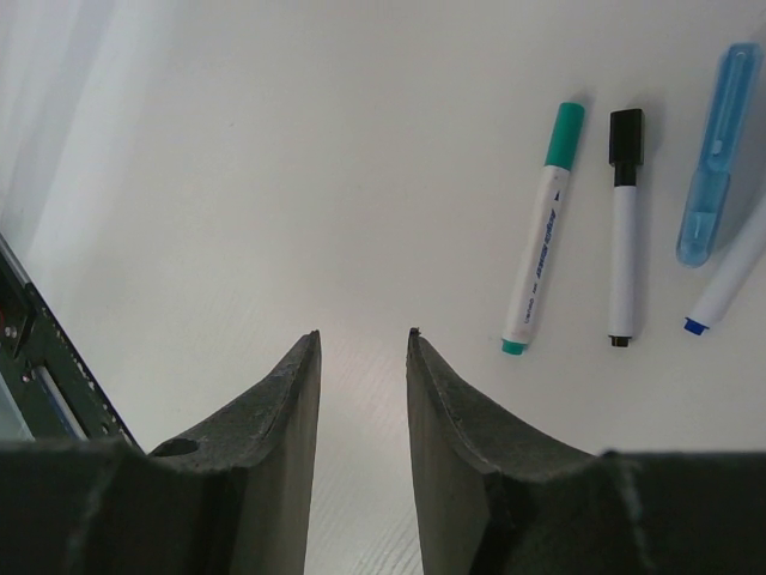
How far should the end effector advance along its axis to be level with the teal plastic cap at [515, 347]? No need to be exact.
0.06 meters ahead.

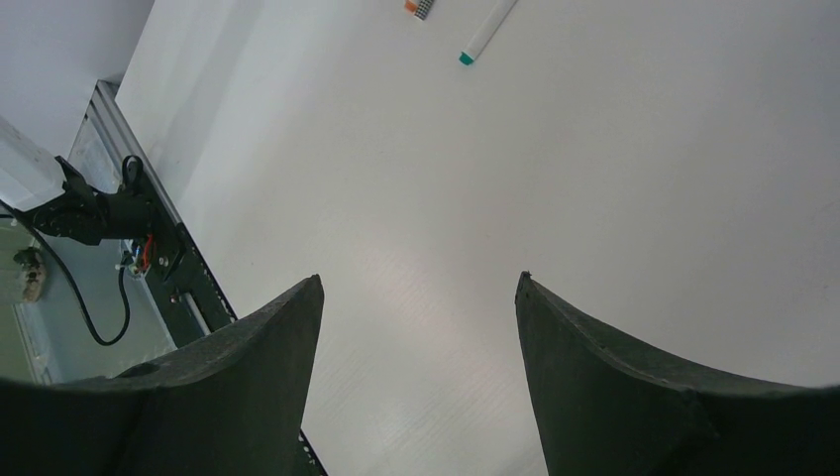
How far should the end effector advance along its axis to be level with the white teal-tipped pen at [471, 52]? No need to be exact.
0.26 meters ahead.

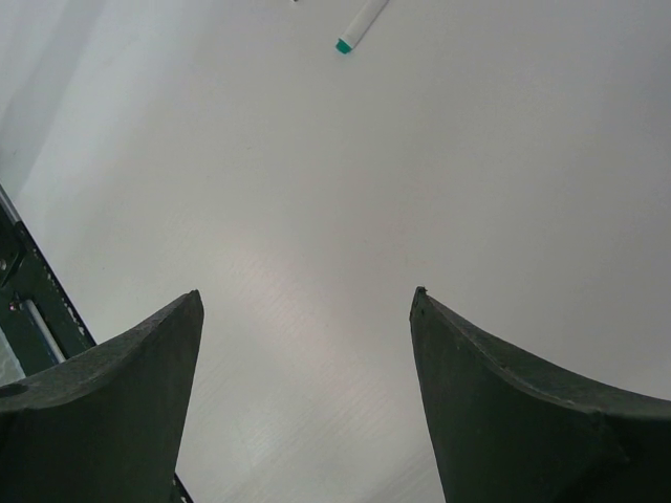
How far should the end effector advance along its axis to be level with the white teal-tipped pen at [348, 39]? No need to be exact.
0.26 meters ahead.

